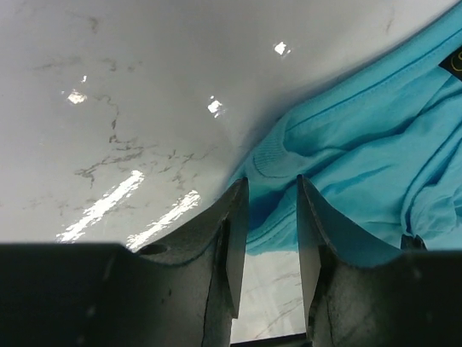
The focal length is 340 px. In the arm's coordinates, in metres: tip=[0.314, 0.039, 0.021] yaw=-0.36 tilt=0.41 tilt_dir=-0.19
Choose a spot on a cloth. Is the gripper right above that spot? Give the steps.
Cloth: at (416, 151)
Where the gripper would land: (266, 178)
Offset right in the image ≈ 0.091 m
Offset up in the image ≈ -0.021 m (measured in the arm's xy plane; from this camera angle, the point appears above the landing spot)
Image right, in the arm's axes = (cos(yaw), sin(yaw)) = (cos(-0.36), sin(-0.36)) = (0.936, -0.352)
Image up, in the arm's axes = (-sin(yaw), cos(yaw)) = (0.352, 0.936)
Move = offset right × image right + offset up × image up = 0.091 × (0.936, -0.352) + (-0.021) × (0.352, 0.936) = (0.078, -0.052) m
Target = tip + move = (0.314, 0.039) + (0.078, -0.052) = (0.392, -0.013) m
Length of the move = √(0.078² + (-0.052)²) = 0.094 m
Lined up (within 0.02 m)? 0.094 ≥ 0.02, so no
